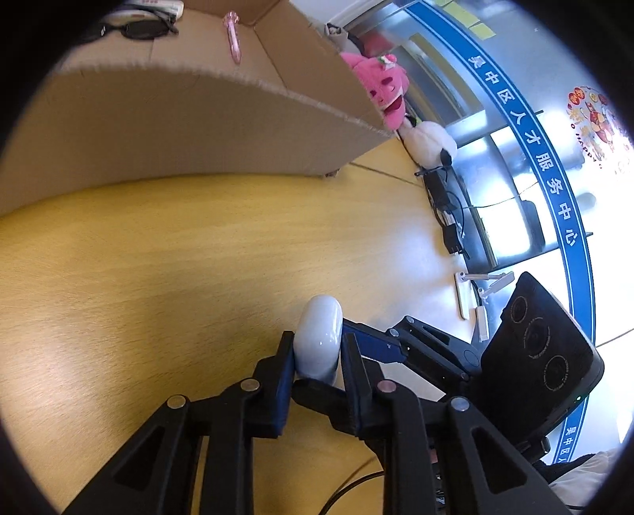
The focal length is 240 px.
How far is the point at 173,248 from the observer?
0.112 meters

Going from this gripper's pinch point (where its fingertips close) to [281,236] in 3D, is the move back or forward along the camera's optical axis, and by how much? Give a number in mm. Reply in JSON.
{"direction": "forward", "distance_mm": 39}

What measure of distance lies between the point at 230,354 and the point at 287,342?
0.125ft

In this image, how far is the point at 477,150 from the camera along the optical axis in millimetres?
541

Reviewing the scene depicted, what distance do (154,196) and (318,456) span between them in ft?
0.639

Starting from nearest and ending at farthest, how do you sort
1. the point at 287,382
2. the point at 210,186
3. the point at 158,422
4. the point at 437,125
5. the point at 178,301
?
the point at 158,422 < the point at 287,382 < the point at 178,301 < the point at 210,186 < the point at 437,125

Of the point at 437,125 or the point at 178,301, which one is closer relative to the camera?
the point at 178,301

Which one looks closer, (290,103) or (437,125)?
(290,103)

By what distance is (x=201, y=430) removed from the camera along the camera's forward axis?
62 mm

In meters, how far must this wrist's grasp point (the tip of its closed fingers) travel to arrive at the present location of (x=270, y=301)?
0.039

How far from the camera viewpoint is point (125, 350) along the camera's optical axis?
0.081 meters

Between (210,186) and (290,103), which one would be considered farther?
(210,186)

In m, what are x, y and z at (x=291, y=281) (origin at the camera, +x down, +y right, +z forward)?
(0.006, -0.019, 0.164)

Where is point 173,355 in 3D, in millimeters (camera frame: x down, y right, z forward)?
(41, -71, 98)

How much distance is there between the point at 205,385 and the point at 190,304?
43mm

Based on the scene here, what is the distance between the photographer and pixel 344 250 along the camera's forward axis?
217mm

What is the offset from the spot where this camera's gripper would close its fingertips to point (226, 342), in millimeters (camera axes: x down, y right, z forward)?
(3, -50, -10)

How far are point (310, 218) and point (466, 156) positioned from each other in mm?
660

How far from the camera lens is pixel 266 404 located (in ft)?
0.233

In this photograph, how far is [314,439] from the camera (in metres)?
0.134

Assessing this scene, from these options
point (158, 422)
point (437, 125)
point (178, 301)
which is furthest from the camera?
point (437, 125)

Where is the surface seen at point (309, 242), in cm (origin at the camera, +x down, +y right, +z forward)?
(-2.3, -0.8, 18.8)

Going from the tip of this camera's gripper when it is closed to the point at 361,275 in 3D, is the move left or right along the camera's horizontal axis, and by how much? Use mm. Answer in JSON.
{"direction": "right", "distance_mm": 40}

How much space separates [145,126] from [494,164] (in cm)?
78.1

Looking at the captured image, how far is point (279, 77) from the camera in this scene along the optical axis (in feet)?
0.734

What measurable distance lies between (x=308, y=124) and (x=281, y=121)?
18 mm

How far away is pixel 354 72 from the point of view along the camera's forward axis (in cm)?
17.5
